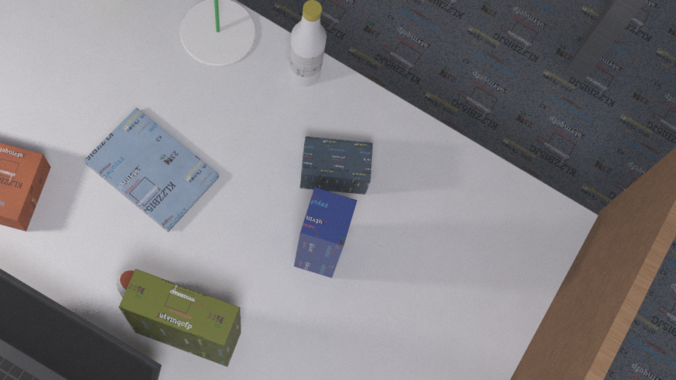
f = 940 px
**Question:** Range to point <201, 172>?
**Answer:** ~1.6 metres.

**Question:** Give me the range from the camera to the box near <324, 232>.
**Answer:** ~1.4 metres.

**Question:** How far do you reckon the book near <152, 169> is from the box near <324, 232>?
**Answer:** ~0.4 metres.

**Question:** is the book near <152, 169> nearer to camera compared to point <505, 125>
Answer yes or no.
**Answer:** Yes.

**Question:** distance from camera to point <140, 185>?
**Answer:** ~1.6 metres.

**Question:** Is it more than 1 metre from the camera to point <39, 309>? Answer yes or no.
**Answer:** Yes.

